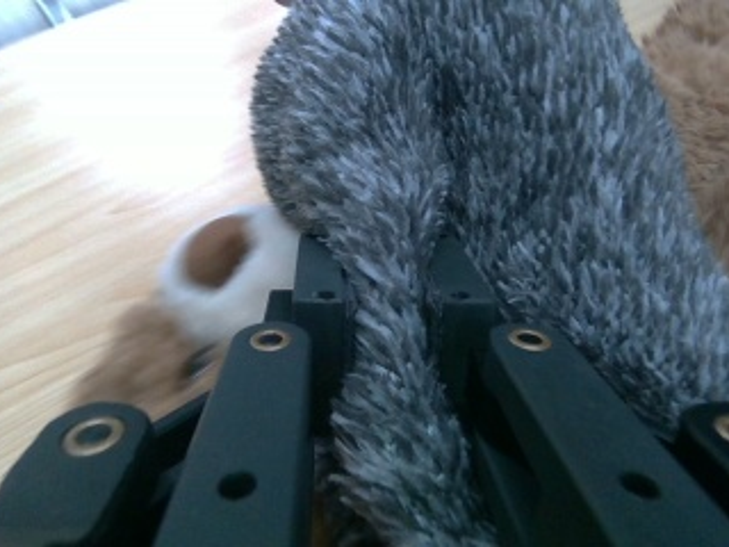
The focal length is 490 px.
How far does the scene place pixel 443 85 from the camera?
118 mm

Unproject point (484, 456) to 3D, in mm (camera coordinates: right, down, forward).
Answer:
(18, 28, 75)

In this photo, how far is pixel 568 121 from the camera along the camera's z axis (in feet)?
0.35

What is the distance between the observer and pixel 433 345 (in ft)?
0.29

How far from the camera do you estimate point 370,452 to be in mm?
80

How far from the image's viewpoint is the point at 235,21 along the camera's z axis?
38.4cm

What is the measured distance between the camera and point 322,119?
10.5 centimetres

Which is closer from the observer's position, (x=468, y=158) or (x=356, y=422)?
(x=356, y=422)

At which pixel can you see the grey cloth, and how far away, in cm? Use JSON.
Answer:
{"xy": [497, 149], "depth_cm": 11.4}

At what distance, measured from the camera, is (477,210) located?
0.380ft

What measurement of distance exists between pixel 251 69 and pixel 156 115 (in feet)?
0.25

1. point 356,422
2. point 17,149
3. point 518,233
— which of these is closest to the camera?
point 356,422

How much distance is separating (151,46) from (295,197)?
0.33 m

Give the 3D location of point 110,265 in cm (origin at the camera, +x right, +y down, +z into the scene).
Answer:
(-13.3, -0.4, 25.0)

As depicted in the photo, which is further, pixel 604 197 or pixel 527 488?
pixel 604 197

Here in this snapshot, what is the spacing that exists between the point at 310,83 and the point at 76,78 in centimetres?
31.5

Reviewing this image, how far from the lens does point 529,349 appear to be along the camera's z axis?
75 millimetres

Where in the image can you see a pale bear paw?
[222, 254]
